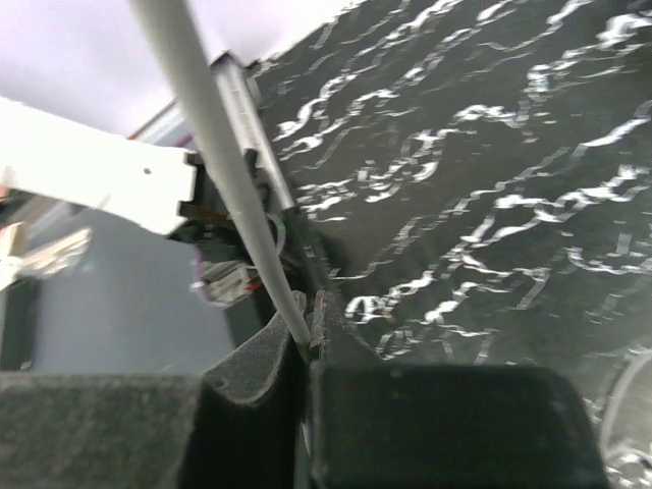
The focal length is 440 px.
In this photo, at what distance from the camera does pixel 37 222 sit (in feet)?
2.467

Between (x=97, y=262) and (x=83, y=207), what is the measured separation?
115 millimetres

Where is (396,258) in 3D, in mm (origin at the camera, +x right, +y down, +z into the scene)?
(70, 14, 434)

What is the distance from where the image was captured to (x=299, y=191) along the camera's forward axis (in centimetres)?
51.7

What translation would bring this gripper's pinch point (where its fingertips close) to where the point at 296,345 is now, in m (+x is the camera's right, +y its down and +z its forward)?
(-0.001, 0.003, -0.052)

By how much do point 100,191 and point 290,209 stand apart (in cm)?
21.5

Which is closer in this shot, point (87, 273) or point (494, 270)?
point (494, 270)

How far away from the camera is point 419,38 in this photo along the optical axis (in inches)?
19.99

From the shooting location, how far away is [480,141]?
43.3 centimetres

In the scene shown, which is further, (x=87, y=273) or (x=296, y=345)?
(x=87, y=273)

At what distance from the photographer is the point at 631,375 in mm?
320

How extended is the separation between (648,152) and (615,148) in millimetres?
24

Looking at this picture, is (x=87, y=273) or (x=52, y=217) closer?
(x=87, y=273)

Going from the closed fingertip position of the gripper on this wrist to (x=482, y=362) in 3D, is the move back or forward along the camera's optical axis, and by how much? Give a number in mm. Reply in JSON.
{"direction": "forward", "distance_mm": 220}

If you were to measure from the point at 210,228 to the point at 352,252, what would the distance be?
0.488 feet

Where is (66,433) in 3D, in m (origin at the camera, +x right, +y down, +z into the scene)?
(-0.018, 0.013, 0.031)

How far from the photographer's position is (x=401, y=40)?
51.9 cm

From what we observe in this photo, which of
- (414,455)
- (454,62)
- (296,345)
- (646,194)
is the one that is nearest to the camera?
(414,455)

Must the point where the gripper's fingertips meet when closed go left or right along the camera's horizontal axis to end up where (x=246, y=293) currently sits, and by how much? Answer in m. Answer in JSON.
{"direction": "left", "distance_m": 0.085}

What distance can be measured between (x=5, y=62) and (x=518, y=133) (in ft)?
2.002

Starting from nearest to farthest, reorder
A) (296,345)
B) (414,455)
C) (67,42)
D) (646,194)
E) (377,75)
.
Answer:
1. (414,455)
2. (296,345)
3. (646,194)
4. (377,75)
5. (67,42)

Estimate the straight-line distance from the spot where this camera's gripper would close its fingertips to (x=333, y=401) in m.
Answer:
0.117

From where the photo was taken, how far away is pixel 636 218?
13.80 inches

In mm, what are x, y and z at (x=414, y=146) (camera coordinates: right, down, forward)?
(93, -104, 465)

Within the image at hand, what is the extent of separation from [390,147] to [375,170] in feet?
0.100

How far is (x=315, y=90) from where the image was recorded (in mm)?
556

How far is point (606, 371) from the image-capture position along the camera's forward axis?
0.327 meters
